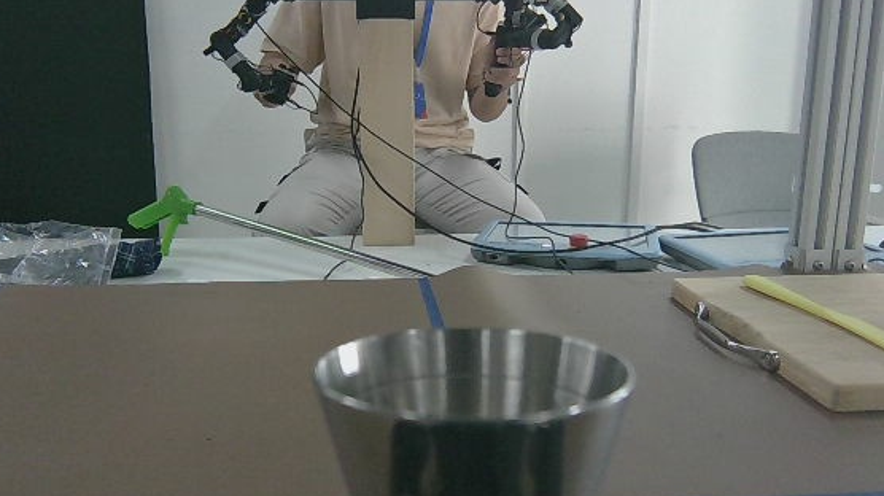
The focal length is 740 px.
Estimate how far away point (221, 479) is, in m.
0.362
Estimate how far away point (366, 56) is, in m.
1.269
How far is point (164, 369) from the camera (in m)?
0.499
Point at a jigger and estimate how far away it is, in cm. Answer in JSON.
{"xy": [473, 434], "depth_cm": 19.0}
